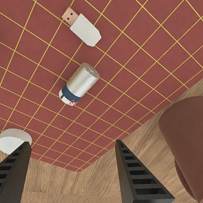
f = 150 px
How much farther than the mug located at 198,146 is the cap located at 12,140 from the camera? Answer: 4.8 cm
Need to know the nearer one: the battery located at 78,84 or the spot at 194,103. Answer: the battery located at 78,84
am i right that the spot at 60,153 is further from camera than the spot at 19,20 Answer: yes
